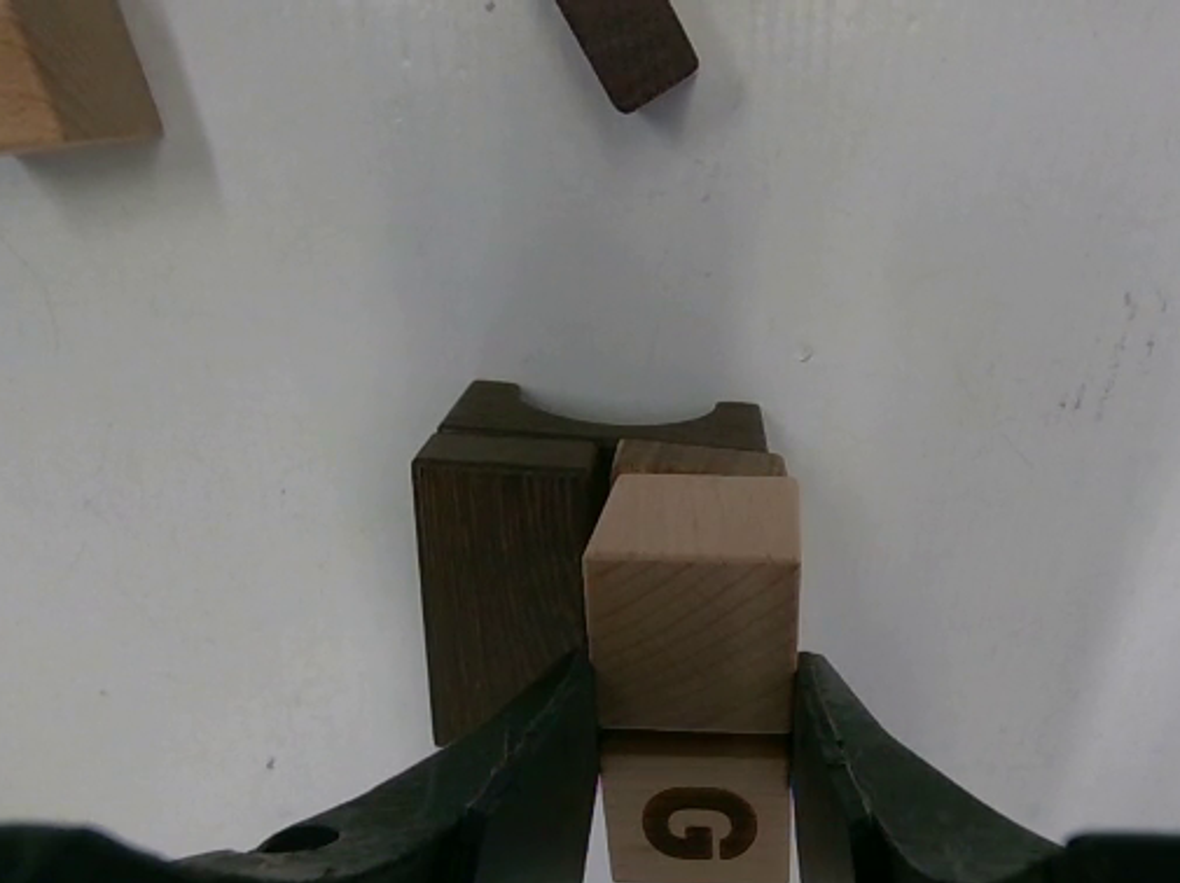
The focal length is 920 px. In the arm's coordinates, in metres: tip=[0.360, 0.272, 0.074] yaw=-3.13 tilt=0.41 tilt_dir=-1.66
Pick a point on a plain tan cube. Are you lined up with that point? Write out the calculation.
Plain tan cube: at (52, 75)
Going straight down, the gripper lands at: (695, 670)
Offset right in the image ≈ -0.096 m
Offset up in the image ≈ 0.087 m
Image right, in the arm's axes = (cos(yaw), sin(yaw)) = (cos(-3.13), sin(-3.13)) = (-1.000, -0.012)
Image up, in the arm's axes = (-sin(yaw), cos(yaw)) = (0.012, -1.000)
Move = offset right * image right + offset up * image up = -0.096 * (-1.000, -0.012) + 0.087 * (0.012, -1.000) = (0.097, -0.086) m
Target = tip + move = (0.360, 0.272) + (0.097, -0.086) = (0.457, 0.186) m
Length of the move = sqrt(0.097^2 + (-0.086)^2) = 0.130 m
Lined up (within 0.02 m)? 0.130 >= 0.02, so no
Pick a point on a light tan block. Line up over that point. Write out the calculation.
Light tan block: at (692, 554)
Going straight down, the gripper lands at: (695, 670)
Offset right in the image ≈ 0.000 m
Offset up in the image ≈ 0.029 m
Image right, in the arm's axes = (cos(yaw), sin(yaw)) = (cos(-3.13), sin(-3.13)) = (-1.000, -0.012)
Image up, in the arm's axes = (-sin(yaw), cos(yaw)) = (0.012, -1.000)
Move = offset right * image right + offset up * image up = 0.000 * (-1.000, -0.012) + 0.029 * (0.012, -1.000) = (0.000, -0.029) m
Target = tip + move = (0.360, 0.272) + (0.000, -0.029) = (0.360, 0.243) m
Length of the move = sqrt(0.000^2 + (-0.029)^2) = 0.029 m
Lined up before moving (within 0.02 m)? 0.029 >= 0.02, so no
